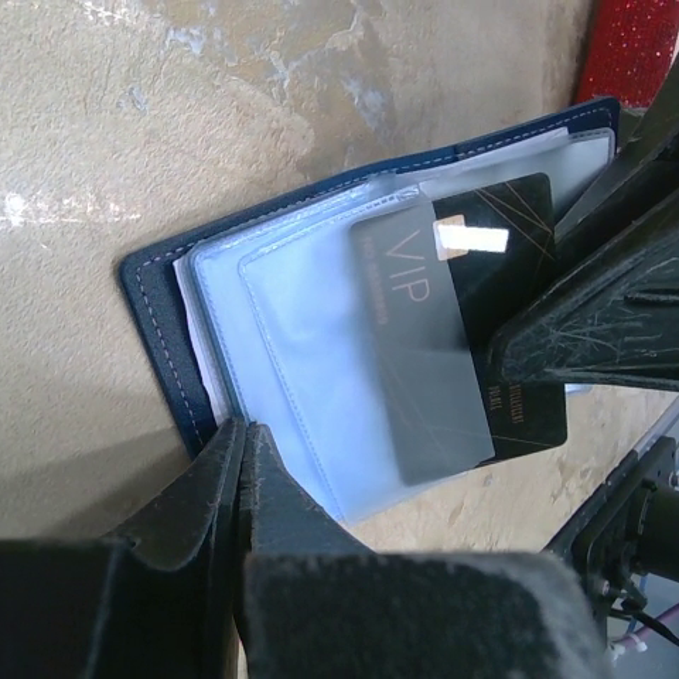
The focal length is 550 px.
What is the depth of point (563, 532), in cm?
33.6
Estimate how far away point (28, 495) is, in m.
0.12
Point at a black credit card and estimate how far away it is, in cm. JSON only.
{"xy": [440, 293], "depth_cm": 15.0}
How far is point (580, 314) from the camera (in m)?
0.13
